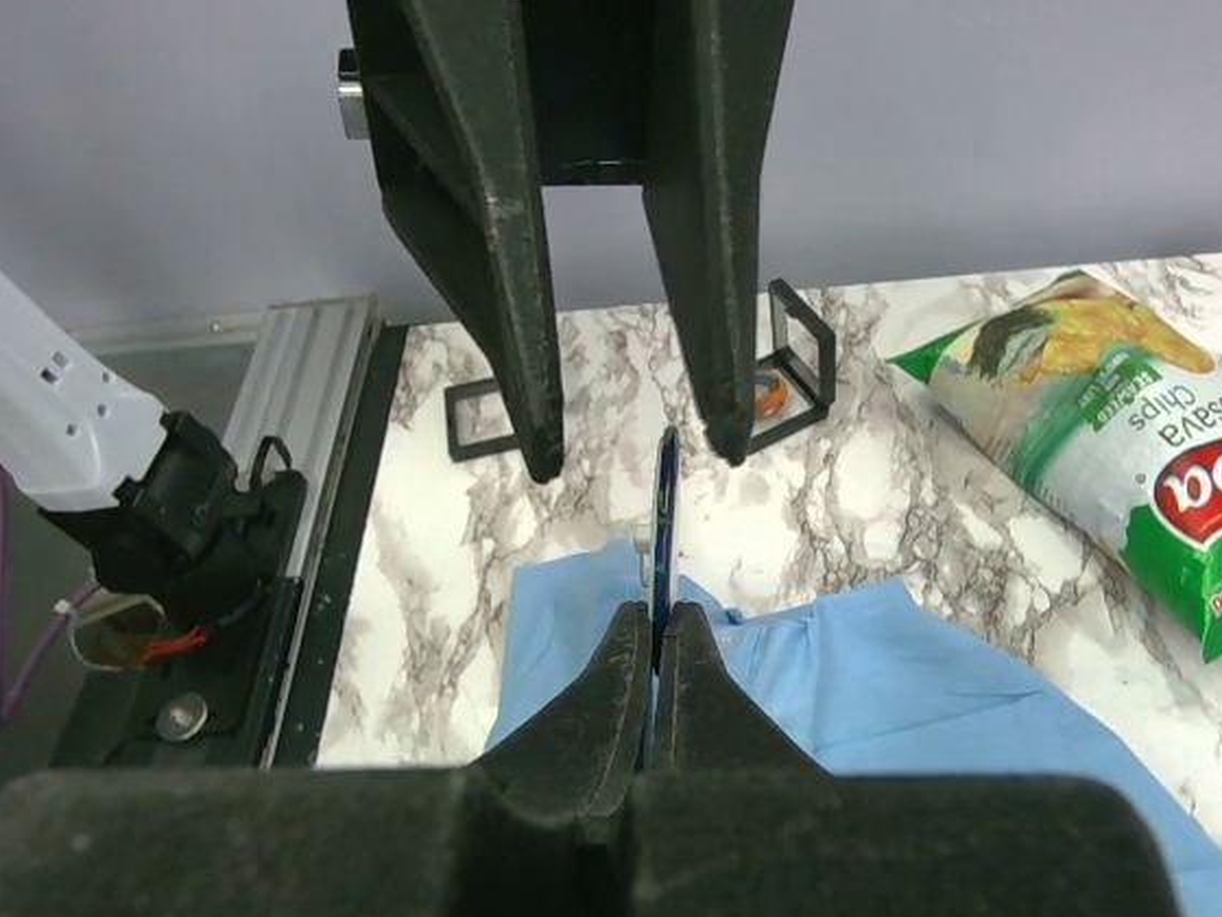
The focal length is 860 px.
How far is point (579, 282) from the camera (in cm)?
72.7
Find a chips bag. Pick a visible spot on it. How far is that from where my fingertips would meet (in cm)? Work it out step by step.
Where the fingertips would meet: pixel (664, 624), depth ≈ 14.9 cm
Chips bag: pixel (1196, 479), depth ≈ 46.4 cm
Ahead = object depth - fingertip depth = 46.4 - 14.9 = 31.5 cm
Right of the fingertips ≈ 27.8 cm
Down from the fingertips ≈ -3.7 cm
Straight-line distance = √(ahead² + right² + down²) = √(31.5² + 27.8² + (-3.7)²) = 42.2 cm
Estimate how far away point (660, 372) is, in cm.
66.1
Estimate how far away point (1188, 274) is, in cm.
68.1
